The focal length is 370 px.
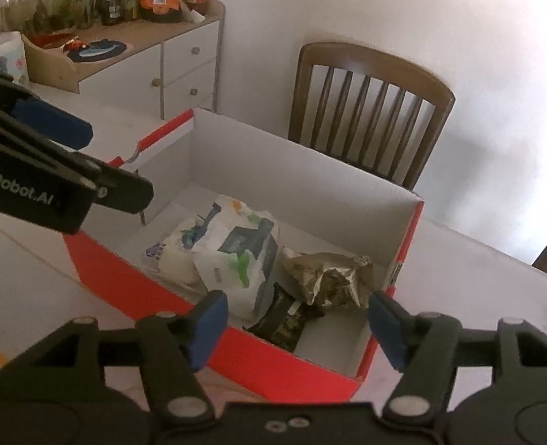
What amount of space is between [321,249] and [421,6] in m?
0.791

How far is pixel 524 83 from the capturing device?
821 millimetres

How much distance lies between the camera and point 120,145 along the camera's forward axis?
529 millimetres

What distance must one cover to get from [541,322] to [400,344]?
43.0 centimetres

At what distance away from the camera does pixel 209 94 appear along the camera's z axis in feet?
3.887

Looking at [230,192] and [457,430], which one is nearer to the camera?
[457,430]

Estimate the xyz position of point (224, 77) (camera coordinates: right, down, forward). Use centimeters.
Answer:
(-16.9, -48.6, 120.1)

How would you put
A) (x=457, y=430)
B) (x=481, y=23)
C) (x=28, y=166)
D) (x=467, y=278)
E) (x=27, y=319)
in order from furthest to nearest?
(x=481, y=23)
(x=467, y=278)
(x=27, y=319)
(x=28, y=166)
(x=457, y=430)

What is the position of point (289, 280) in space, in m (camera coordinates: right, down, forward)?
(0.016, 0.058, 0.376)

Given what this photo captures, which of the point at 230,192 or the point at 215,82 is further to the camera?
the point at 215,82

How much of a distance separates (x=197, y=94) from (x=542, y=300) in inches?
41.71

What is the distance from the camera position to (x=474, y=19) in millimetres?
783

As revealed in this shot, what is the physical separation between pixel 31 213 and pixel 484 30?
3.471 ft

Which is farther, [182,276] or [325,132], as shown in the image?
[325,132]

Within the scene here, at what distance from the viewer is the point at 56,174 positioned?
4.19 inches

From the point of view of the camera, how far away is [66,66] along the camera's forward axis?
24.05 inches

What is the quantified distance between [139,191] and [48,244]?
0.300 m

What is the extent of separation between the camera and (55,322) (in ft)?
1.041

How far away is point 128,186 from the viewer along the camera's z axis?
0.156m

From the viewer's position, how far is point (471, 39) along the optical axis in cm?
81.9

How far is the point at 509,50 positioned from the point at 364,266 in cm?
83.2

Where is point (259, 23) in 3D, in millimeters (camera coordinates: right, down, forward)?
(-49, -603, 1032)

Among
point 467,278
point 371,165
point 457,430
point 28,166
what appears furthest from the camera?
point 371,165
